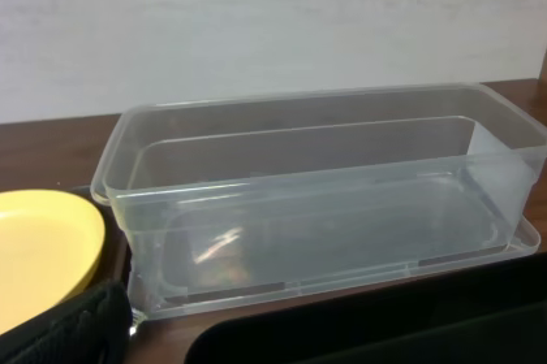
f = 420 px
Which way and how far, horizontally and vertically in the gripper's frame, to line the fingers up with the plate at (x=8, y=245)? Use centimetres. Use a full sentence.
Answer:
The in-plane displacement from the gripper axis to the plate at (x=8, y=245) amounts to 26.1 centimeters left and 13.2 centimeters down.
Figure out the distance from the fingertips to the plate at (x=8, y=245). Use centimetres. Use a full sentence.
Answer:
From the end effector fingertips to the plate it is 35.7 centimeters.
